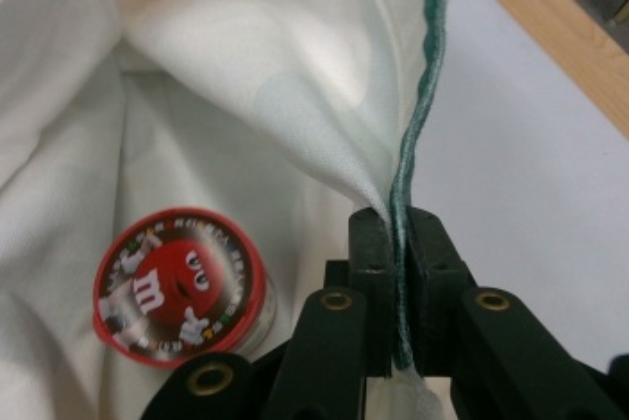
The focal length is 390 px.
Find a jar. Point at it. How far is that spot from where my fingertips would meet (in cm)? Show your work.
Where the fingertips would meet: pixel (387, 236), depth ≈ 11.2 cm
Jar: pixel (179, 286), depth ≈ 15.0 cm
Forward = object depth − fingertip depth = 15.0 − 11.2 = 3.8 cm
Right of the fingertips ≈ -7.7 cm
Down from the fingertips ≈ 2.2 cm
Total distance = √(forward² + right² + down²) = √(3.8² + (-7.7)² + 2.2²) = 8.9 cm
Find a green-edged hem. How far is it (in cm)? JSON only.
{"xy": [399, 236], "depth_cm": 9.8}
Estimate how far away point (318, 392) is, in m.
0.05
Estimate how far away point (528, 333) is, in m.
0.06
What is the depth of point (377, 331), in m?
0.08
